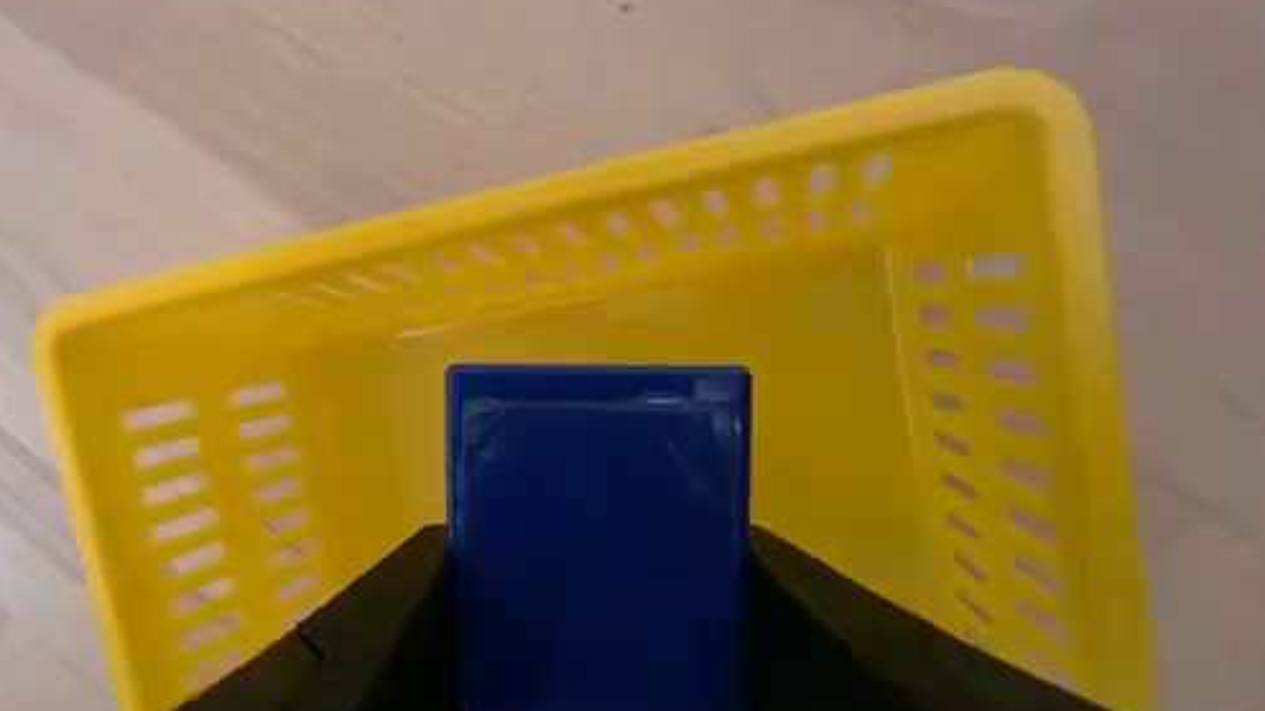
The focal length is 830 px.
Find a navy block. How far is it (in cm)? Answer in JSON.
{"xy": [598, 602], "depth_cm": 8.8}
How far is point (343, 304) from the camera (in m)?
0.140
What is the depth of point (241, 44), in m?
0.178
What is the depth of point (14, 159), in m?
0.202
